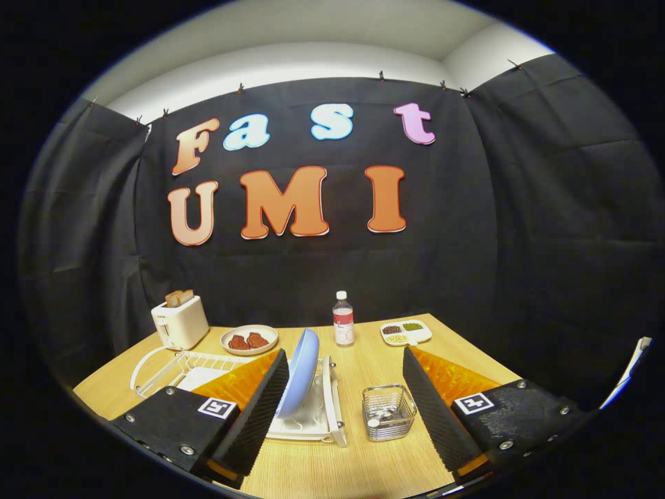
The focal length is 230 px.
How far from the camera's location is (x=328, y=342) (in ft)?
2.176

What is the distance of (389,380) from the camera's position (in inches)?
16.89

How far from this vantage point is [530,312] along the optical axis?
65.3cm

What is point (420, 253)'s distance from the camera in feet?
2.832

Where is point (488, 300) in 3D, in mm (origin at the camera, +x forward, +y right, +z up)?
(861, 735, -269)

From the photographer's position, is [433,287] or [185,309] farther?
[433,287]

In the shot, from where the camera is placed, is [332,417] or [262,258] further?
[262,258]

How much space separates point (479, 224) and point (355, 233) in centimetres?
56.8

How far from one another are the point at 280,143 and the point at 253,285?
681 millimetres

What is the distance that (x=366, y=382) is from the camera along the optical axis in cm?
43.5

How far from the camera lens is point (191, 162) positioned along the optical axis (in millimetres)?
838

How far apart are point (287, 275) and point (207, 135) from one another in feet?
2.823

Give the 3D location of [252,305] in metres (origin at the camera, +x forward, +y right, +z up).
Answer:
(0.866, -0.331, -0.262)

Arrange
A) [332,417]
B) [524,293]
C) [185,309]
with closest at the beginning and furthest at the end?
[332,417]
[185,309]
[524,293]

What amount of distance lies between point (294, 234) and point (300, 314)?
36.1cm

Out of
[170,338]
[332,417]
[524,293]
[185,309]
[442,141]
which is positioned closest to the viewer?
[332,417]

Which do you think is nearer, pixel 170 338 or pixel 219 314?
pixel 170 338

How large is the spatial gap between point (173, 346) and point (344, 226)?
0.787 m

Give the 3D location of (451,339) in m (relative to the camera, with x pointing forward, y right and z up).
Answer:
(0.558, 0.352, -0.304)

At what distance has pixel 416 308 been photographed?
0.870 meters

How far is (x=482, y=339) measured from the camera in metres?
0.865

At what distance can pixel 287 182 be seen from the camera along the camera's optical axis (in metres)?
0.847

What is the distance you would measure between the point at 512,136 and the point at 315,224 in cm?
103.2
